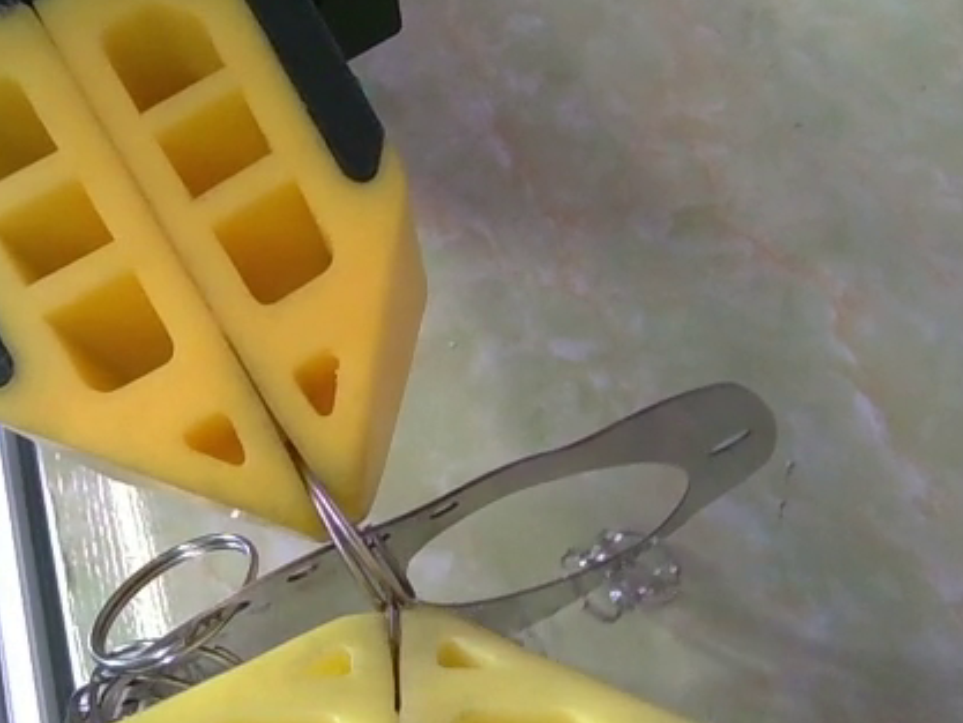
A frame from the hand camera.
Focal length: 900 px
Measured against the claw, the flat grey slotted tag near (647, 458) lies right.
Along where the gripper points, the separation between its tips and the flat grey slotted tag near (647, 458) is seventeen centimetres.
